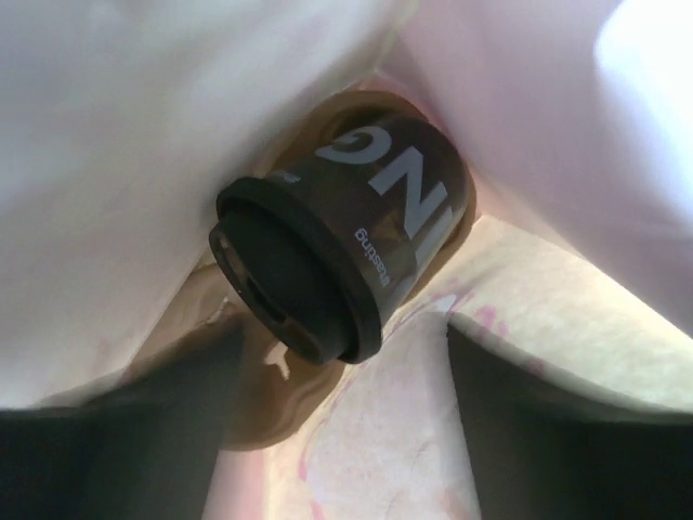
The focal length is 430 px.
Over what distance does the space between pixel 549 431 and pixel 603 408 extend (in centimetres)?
1.3

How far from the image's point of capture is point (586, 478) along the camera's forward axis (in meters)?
0.07

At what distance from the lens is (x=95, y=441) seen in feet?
0.22

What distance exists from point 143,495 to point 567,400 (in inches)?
3.25

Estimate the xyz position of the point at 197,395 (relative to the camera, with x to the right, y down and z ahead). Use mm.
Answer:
(-39, 35, 112)

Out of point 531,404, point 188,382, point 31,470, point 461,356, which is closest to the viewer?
point 31,470

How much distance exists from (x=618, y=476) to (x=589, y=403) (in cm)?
1.5

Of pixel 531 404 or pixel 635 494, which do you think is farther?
pixel 531 404

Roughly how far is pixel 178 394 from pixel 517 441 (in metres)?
0.08

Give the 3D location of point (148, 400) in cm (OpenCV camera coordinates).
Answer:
(-4.0, 2.7, 8.5)

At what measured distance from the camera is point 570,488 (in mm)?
71

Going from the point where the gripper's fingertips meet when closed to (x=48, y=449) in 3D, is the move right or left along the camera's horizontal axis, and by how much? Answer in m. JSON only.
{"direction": "left", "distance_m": 0.039}

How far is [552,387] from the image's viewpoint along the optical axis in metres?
0.08

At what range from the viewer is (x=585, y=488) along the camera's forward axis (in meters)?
0.07

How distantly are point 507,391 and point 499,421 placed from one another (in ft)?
0.03

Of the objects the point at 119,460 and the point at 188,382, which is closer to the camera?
the point at 119,460

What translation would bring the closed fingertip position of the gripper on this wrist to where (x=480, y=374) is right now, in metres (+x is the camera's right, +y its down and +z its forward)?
(0.038, 0.011, -0.031)

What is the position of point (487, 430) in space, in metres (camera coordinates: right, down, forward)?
(0.037, 0.044, 0.111)

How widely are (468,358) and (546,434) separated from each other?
4.9cm

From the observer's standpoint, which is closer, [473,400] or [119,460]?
[119,460]

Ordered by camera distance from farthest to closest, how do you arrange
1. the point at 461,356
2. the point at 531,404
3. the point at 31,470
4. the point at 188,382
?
the point at 461,356 > the point at 188,382 > the point at 531,404 > the point at 31,470

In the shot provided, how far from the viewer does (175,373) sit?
3.86 inches

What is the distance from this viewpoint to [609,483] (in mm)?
61

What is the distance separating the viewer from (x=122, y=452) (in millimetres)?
76

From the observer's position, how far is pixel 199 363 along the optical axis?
114 mm

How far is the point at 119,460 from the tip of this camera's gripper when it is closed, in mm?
86
